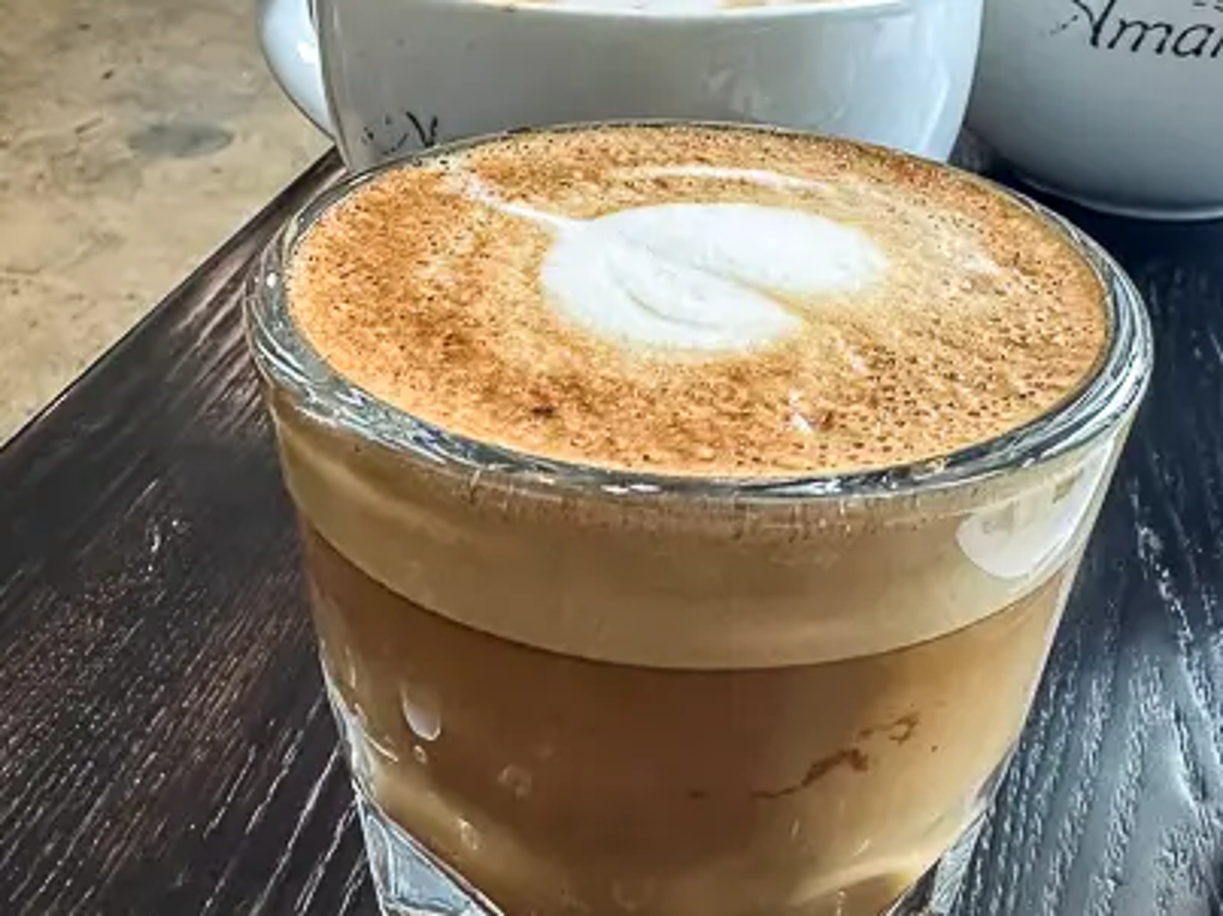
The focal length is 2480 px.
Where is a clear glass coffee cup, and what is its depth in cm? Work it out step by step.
Pixel: (678, 723)
Edge pixels: (368, 841), (1078, 559)
Size in the image = sqrt((1078 - 368)**2 + (841 - 559)**2) = 764 px
Real size ~ 8.0 cm
Depth = focal length * real size / size in the image = 2480 * 8.0 / 764 = 26.0 cm
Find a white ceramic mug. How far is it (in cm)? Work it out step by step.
Pixel: (599, 53)
Edge pixels: (259, 28), (975, 53)
Size in the image = sqrt((975 - 259)**2 + (53 - 28)**2) = 716 px
Real size ~ 10.3 cm
Depth = focal length * real size / size in the image = 2480 * 10.3 / 716 = 35.7 cm
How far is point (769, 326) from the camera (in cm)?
27.0
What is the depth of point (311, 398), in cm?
25.1
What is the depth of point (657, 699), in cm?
24.8
